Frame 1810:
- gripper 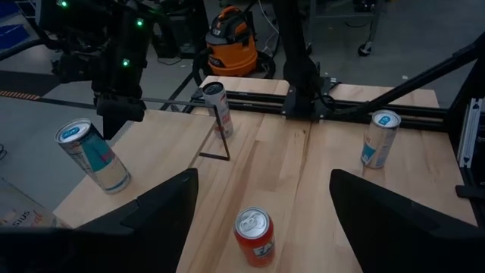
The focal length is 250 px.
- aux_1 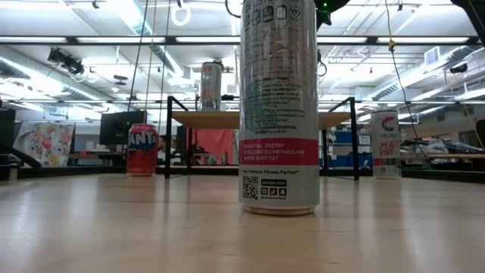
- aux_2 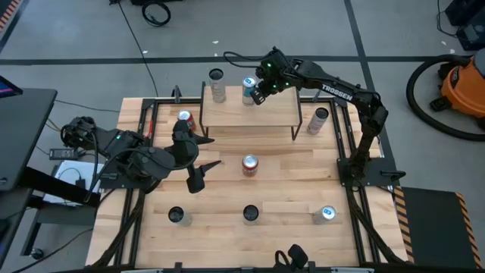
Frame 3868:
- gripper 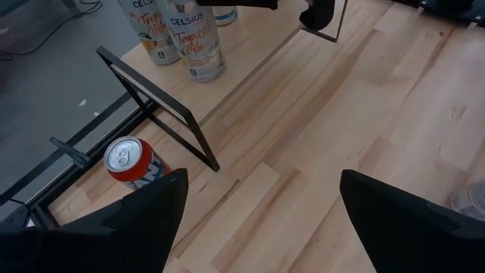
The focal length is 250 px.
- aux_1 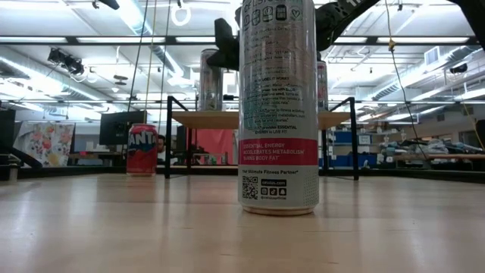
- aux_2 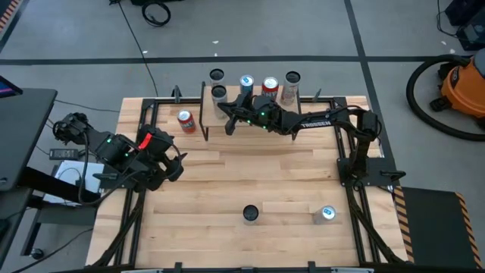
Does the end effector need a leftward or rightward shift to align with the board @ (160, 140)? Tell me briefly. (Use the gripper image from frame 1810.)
From what I can see, left.
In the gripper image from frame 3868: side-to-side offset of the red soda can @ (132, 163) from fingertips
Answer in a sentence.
It's 15.8 centimetres to the left.
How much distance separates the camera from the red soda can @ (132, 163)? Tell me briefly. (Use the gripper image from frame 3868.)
Close to 32.1 centimetres.
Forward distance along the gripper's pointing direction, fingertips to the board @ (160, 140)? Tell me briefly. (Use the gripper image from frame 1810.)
Around 38.9 centimetres to go.
